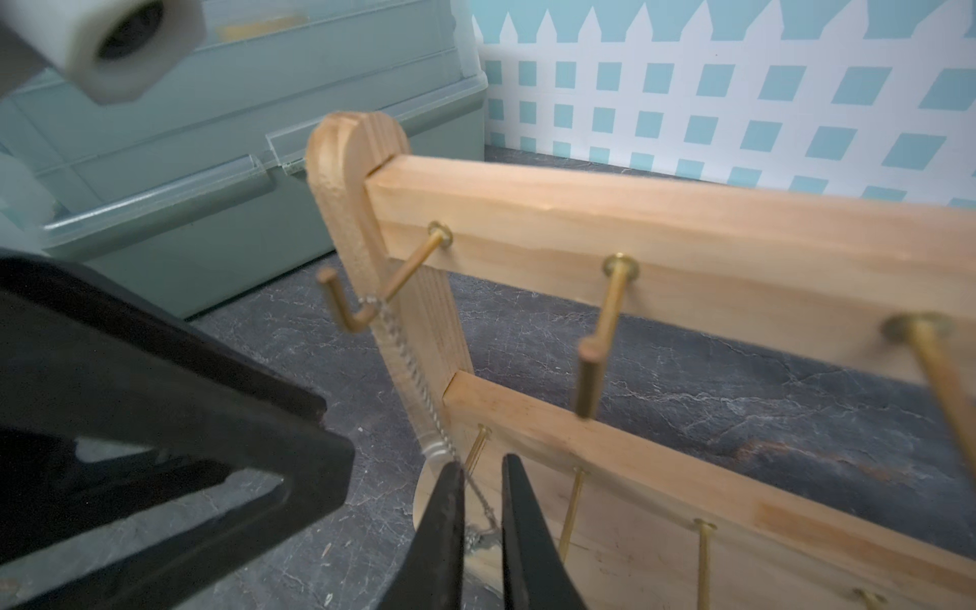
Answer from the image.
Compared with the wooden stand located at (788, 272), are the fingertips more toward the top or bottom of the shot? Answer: Bottom.
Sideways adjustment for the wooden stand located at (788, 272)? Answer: 1.8 inches right.
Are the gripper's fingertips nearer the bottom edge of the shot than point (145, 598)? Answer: No.
